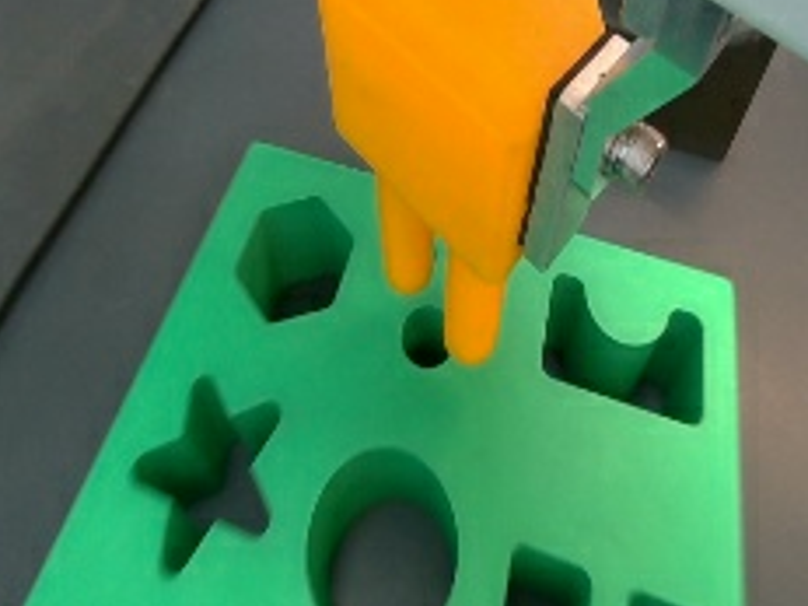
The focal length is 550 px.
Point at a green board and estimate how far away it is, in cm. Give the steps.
Location: (589, 471)
Opposite edges: (120, 416), (736, 416)
Size in pixels = 736 - 120 = 616 px
Real size ≈ 23.5 cm
Distance from the camera = focal length × real size / size in pixels = 550 × 23.5 / 616 = 21.0 cm
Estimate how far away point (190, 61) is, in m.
0.381
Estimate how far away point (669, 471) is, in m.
0.195
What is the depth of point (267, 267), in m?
0.271
